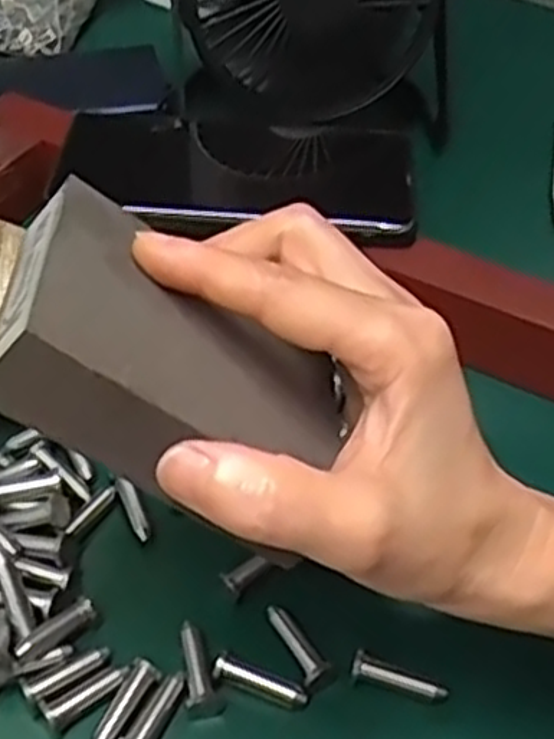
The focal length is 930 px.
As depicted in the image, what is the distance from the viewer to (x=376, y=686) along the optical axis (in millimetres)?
304

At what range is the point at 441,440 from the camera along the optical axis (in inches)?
9.46

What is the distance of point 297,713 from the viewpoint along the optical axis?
0.301 meters

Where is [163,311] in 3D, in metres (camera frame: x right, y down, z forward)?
(-0.029, -0.015, 0.238)

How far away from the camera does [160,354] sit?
0.229 metres

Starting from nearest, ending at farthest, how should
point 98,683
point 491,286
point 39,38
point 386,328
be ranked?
point 386,328 < point 98,683 < point 491,286 < point 39,38

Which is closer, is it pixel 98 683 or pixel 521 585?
pixel 521 585

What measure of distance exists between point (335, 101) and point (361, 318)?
0.924ft

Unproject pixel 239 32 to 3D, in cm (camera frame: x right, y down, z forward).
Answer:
(-1.9, -17.2, 46.3)

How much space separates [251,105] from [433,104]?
99mm

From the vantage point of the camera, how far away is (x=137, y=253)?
0.240 meters

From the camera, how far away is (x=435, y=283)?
381 millimetres

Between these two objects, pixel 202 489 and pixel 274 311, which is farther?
pixel 274 311

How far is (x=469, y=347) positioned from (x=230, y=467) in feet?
0.667

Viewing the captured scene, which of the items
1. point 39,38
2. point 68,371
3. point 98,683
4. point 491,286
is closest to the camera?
point 68,371

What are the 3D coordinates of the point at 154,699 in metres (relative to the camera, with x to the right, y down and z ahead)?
(-0.039, 0.103, 0.294)

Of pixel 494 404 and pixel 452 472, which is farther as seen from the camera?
pixel 494 404

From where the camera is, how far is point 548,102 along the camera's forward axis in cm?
65.9

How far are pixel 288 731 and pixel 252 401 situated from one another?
119 millimetres

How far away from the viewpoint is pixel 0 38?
0.524 m

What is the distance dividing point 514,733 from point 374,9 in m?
0.369

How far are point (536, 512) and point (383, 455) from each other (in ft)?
0.174

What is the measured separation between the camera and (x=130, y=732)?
0.286 m
